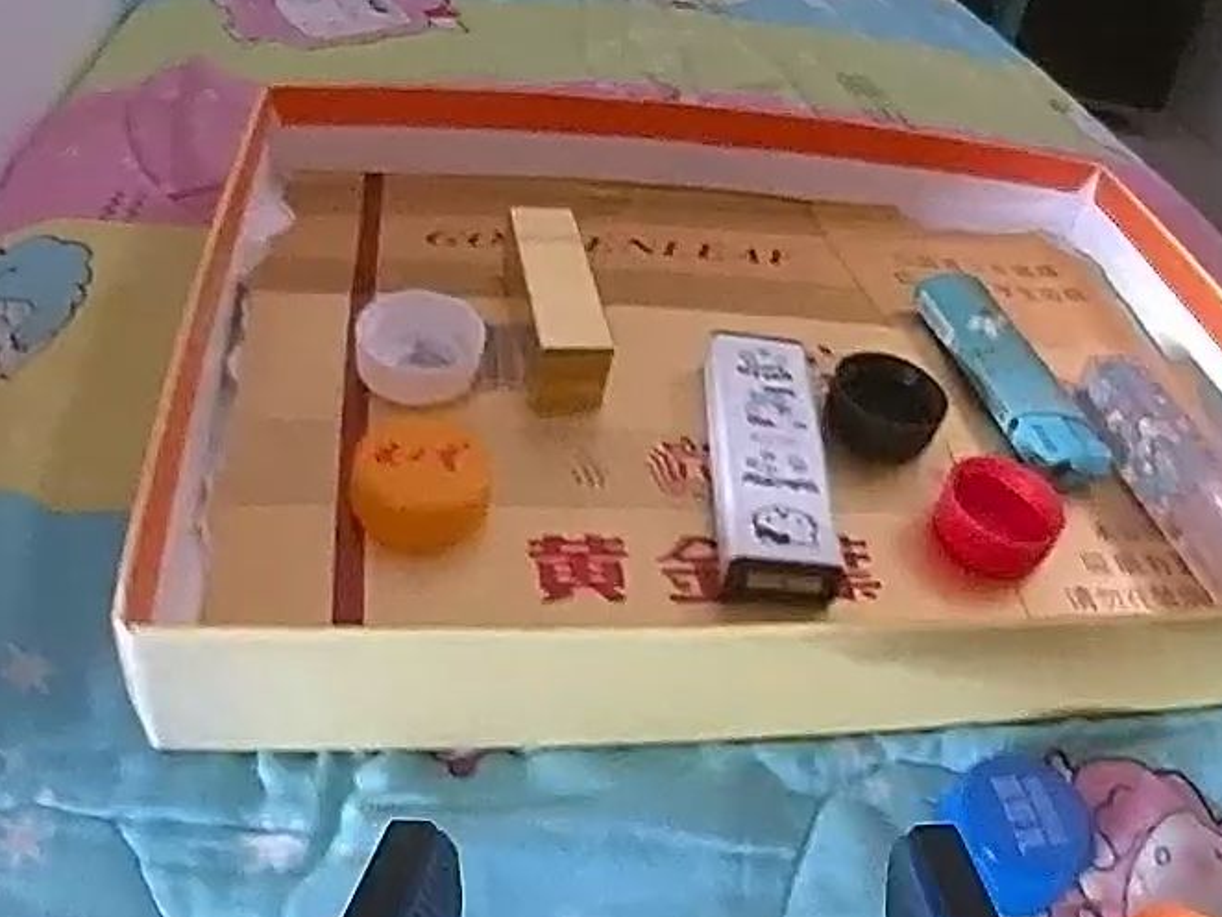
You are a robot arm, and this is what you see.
From the camera's view, the orange cap seen at 420,468 is not on which side of the round blue plastic bottle cap seen at 1026,827: left or right? -> Right.
If you swept your gaze across the photo from one side edge to the other, which edge, right or left, should you start from to reach the round blue plastic bottle cap seen at 1026,827 as late as possible? -> Left.
